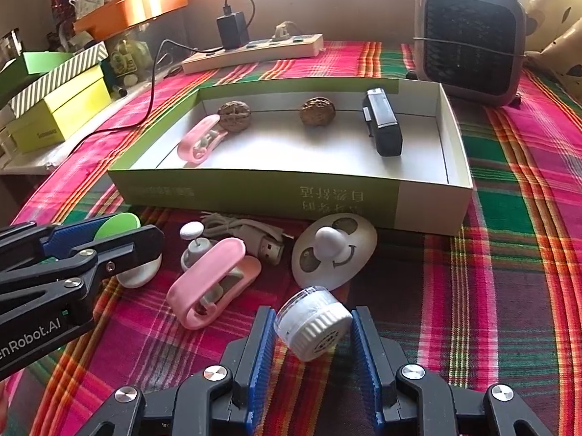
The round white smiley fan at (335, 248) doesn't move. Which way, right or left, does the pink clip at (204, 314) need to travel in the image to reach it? right
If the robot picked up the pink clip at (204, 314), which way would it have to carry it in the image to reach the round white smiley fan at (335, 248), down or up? up
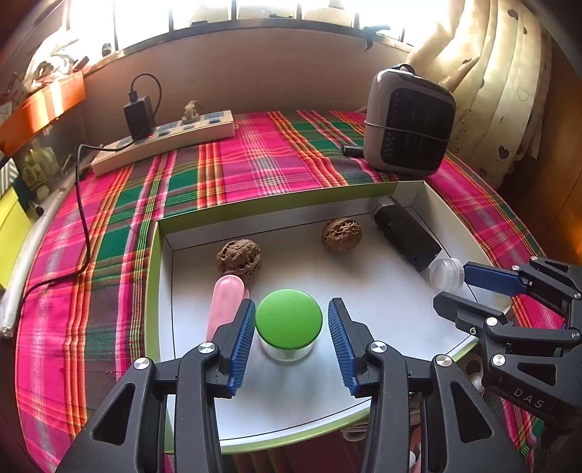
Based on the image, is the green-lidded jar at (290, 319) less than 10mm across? no
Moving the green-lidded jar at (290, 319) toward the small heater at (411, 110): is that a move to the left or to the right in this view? right
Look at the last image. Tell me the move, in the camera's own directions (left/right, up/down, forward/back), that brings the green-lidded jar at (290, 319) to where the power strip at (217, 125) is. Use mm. left: 109mm, up: 216mm, forward: 179mm
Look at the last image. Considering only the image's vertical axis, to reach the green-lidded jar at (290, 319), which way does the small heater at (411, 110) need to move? down
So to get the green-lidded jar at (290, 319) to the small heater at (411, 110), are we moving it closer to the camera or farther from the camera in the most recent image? farther
